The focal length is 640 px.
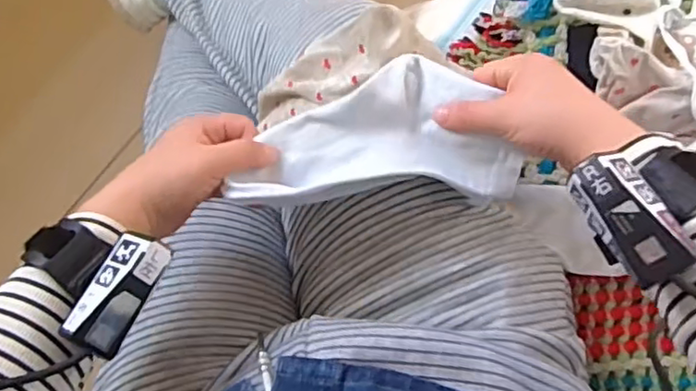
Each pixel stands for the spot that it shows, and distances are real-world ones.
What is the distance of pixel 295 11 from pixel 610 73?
25.7 cm

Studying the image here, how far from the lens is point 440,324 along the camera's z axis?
447mm

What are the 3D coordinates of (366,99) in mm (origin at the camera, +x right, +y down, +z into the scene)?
(12, -67, 443)

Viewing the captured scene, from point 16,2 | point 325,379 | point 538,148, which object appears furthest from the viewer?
point 16,2

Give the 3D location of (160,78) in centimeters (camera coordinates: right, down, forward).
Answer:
(-20.3, -12.6, 67.8)

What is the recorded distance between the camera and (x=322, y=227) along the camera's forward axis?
49.2cm

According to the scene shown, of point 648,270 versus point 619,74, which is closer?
point 648,270

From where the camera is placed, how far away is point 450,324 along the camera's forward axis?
17.61 inches

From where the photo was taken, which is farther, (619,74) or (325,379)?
(619,74)

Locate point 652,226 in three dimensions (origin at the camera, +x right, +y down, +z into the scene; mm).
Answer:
(152, 15, 324)

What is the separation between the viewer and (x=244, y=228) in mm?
520

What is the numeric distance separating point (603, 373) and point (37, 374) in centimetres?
42.9

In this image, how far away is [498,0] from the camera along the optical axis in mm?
554

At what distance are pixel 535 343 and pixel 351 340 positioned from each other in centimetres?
13.9

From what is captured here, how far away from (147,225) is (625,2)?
397mm

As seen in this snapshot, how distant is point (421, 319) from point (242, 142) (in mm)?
175

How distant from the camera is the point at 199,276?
0.491 meters

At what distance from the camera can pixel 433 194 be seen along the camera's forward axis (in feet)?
1.561

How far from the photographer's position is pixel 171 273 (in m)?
0.486

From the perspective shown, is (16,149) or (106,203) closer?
(106,203)

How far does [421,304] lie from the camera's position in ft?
1.502

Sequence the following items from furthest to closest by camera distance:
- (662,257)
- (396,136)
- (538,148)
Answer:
(396,136), (538,148), (662,257)

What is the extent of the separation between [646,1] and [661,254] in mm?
268
